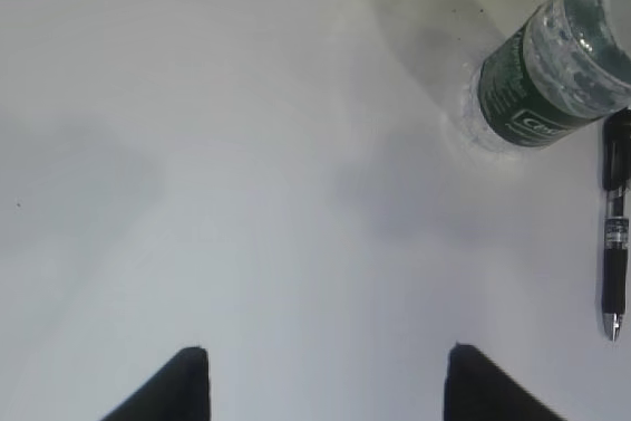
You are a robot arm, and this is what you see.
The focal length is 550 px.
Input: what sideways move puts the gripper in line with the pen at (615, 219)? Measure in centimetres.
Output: 17.4 cm to the right
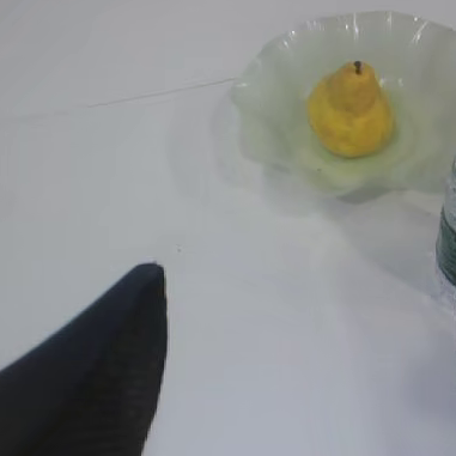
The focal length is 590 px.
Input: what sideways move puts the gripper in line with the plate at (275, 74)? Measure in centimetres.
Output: 2.8 cm to the left
